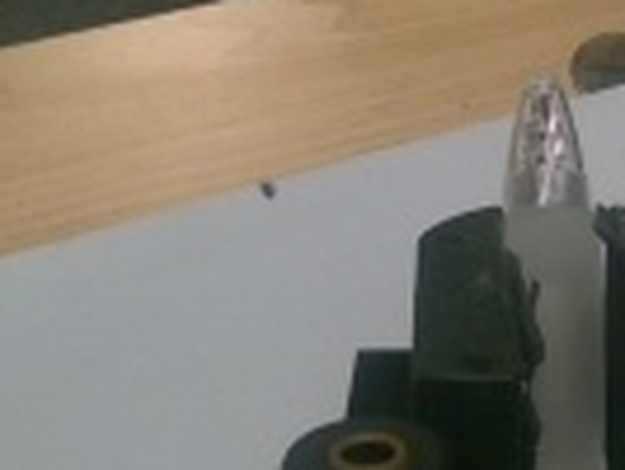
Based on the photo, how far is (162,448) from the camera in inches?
10.24

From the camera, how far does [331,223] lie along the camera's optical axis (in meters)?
0.303

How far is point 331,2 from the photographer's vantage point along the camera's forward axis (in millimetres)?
391

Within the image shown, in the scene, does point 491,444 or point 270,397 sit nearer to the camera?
point 491,444

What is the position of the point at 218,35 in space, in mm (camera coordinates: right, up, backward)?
(-32, 71, -379)

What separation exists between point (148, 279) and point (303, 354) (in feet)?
0.160

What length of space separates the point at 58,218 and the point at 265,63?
9.3 centimetres

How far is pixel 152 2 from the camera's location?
54.10 inches

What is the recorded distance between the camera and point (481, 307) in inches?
3.49

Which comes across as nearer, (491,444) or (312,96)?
(491,444)

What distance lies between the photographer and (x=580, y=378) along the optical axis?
0.098 metres

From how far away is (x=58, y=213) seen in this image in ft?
1.080

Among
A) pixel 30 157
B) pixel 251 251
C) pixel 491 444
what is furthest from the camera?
pixel 30 157

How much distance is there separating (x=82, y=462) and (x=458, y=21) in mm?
219

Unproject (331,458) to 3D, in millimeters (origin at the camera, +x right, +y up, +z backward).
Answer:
(1, -16, -73)

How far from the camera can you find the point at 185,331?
281mm

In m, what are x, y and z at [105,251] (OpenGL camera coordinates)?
(-0.057, -0.005, -0.296)

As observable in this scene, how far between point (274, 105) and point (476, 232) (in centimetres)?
25.8

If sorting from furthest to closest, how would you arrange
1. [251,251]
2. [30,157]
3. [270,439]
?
[30,157], [251,251], [270,439]

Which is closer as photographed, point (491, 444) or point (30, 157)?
point (491, 444)

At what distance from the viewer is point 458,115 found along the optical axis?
357 millimetres

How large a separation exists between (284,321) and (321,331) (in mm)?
11
